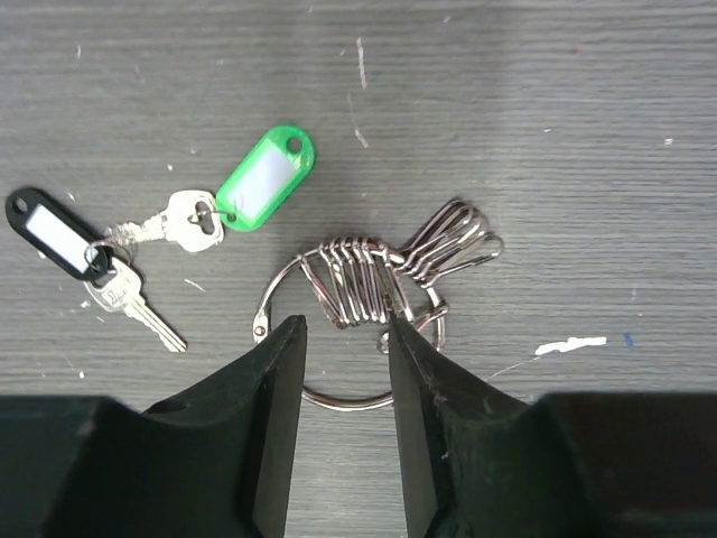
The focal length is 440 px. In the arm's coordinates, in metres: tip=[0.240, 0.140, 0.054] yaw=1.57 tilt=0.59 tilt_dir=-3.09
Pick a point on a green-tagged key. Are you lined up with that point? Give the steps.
Green-tagged key: pixel (280, 161)
Where the gripper would land: (350, 286)
Error right in the picture ≈ -0.027 m
Error up in the picture ≈ 0.053 m
Picture right, in the arm's axes = (cos(yaw), sin(yaw)) = (cos(1.57), sin(1.57)) = (0.001, 1.000)
Picture up, in the arm's axes = (-sin(yaw), cos(yaw)) = (-1.000, 0.001)
Move = error right * picture right + error up * picture up = -0.027 * (0.001, 1.000) + 0.053 * (-1.000, 0.001) = (-0.053, -0.027) m
Target = tip + move = (0.240, 0.140) + (-0.053, -0.027) = (0.187, 0.113) m
Length of the move = sqrt((-0.053)^2 + (-0.027)^2) = 0.059 m
Lined up (within 0.02 m)? 0.059 >= 0.02, so no
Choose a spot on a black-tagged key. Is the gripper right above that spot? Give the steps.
Black-tagged key: pixel (50, 229)
Where the gripper would land: (350, 286)
Error right in the picture ≈ -0.125 m
Error up in the picture ≈ 0.027 m
Picture right, in the arm's axes = (cos(yaw), sin(yaw)) = (cos(1.57), sin(1.57)) = (0.001, 1.000)
Picture up, in the arm's axes = (-sin(yaw), cos(yaw)) = (-1.000, 0.001)
Move = error right * picture right + error up * picture up = -0.125 * (0.001, 1.000) + 0.027 * (-1.000, 0.001) = (-0.027, -0.125) m
Target = tip + move = (0.240, 0.140) + (-0.027, -0.125) = (0.213, 0.015) m
Length of the move = sqrt((-0.027)^2 + (-0.125)^2) = 0.128 m
Lined up (within 0.02 m)? 0.128 >= 0.02, so no
